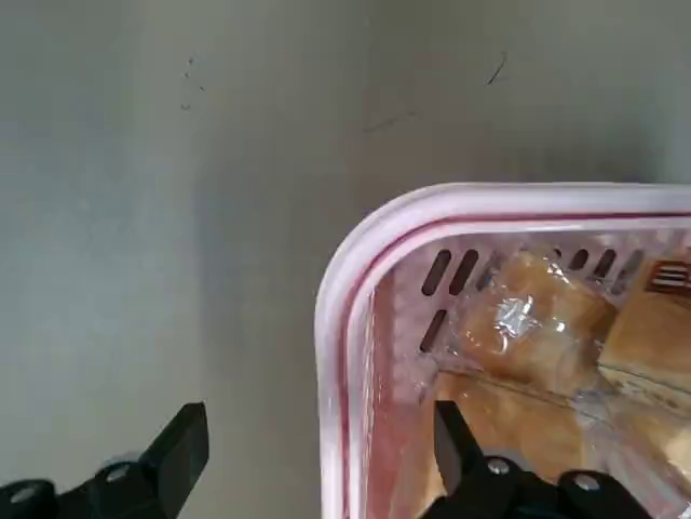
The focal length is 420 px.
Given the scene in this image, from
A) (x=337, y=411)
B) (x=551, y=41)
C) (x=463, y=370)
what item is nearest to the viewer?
(x=337, y=411)

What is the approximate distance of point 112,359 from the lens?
0.303m

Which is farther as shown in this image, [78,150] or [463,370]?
[78,150]

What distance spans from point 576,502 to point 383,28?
0.258 metres

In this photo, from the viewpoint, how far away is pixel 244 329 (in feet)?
0.966

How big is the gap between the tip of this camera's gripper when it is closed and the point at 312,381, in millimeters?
148

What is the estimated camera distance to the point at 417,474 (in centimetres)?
20.3

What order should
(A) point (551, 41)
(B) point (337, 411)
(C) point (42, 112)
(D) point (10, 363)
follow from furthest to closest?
(D) point (10, 363), (C) point (42, 112), (A) point (551, 41), (B) point (337, 411)

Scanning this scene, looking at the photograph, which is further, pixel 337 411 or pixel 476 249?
pixel 476 249

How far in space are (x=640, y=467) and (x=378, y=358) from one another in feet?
0.531

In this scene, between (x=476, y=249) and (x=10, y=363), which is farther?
(x=10, y=363)

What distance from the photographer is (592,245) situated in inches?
10.60

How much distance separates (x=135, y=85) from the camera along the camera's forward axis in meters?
0.268

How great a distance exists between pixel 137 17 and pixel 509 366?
306 mm

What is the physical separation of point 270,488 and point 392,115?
284 millimetres

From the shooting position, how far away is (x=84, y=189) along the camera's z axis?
0.281m

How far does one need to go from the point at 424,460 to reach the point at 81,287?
10.08 inches

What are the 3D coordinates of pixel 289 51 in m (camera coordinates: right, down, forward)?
(-0.036, -0.131, 0.260)

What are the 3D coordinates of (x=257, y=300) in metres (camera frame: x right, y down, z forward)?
(-0.062, 0.027, 0.290)

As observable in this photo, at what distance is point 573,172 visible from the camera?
0.874 ft

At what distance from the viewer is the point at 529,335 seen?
225 millimetres

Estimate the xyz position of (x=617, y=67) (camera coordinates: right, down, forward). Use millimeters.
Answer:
(166, -119, 254)

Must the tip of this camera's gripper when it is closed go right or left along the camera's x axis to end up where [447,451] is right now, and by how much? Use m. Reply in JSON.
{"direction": "right", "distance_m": 0.037}

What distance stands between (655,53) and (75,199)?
383mm

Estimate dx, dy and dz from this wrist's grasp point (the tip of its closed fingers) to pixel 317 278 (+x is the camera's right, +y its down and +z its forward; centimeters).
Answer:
(-1.1, -4.3, 13.0)

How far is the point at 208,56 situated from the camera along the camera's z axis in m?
0.263

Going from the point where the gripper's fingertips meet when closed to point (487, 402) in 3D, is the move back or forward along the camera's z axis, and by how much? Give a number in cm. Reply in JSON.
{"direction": "forward", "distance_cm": 5.6}
